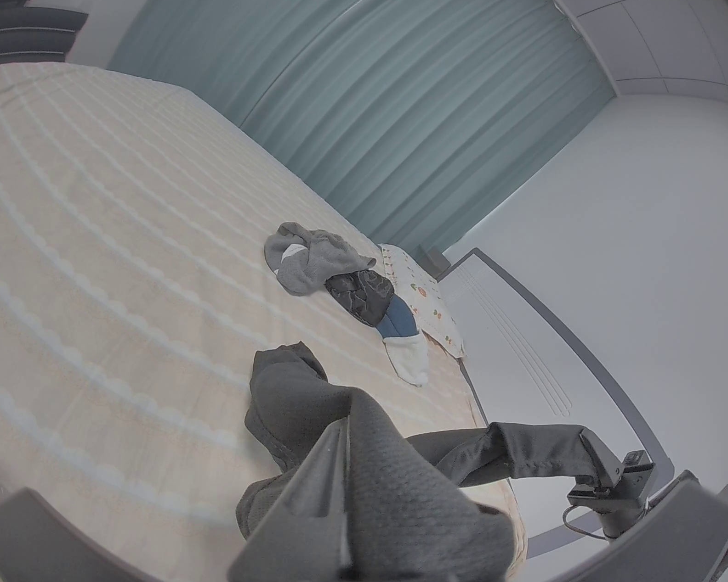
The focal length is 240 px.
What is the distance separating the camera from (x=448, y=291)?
54.35 inches

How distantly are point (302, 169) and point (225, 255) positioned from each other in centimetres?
135.0

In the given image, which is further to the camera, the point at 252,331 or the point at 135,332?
the point at 252,331

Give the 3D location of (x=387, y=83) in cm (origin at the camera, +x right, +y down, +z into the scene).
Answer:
(16.0, -131.3, 122.5)

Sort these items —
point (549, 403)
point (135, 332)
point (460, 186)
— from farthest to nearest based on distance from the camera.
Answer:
1. point (460, 186)
2. point (549, 403)
3. point (135, 332)

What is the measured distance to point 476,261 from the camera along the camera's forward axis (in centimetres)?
136.7

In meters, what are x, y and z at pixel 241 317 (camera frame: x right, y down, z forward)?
(-0.180, 0.038, 0.323)

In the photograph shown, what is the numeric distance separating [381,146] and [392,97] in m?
0.329

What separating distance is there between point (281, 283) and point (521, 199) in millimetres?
1706

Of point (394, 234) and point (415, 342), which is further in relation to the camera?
point (394, 234)

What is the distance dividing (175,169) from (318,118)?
1.249m

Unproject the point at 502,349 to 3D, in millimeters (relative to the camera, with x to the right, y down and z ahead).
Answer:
(562, 231, 869)

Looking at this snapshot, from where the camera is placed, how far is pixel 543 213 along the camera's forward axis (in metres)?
1.183

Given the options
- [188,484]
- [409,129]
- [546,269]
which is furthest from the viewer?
[409,129]

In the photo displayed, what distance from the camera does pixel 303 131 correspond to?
1.363 metres

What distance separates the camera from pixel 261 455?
209 millimetres

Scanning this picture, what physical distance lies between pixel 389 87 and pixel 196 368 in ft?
5.734

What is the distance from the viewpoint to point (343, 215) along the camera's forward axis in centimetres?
164.4

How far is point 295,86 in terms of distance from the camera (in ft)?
3.981

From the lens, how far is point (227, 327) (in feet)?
0.961

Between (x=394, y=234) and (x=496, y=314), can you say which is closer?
(x=496, y=314)

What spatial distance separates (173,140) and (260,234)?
0.408 m

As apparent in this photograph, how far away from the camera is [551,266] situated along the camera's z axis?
37.01 inches
